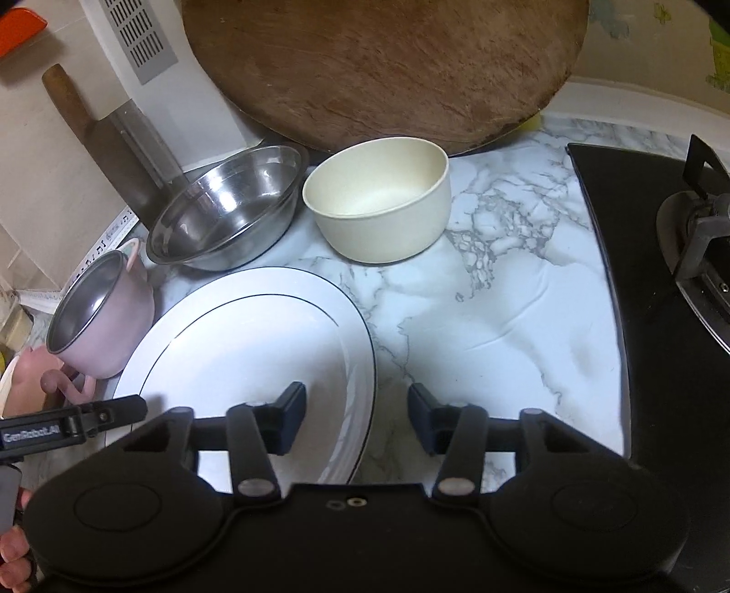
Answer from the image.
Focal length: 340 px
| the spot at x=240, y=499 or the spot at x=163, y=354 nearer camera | the spot at x=240, y=499 |
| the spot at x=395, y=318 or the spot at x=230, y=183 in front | the spot at x=395, y=318 |
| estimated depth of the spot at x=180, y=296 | 31.3 cm |
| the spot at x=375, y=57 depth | 24.5 cm |
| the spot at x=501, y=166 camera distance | 29.6 cm |
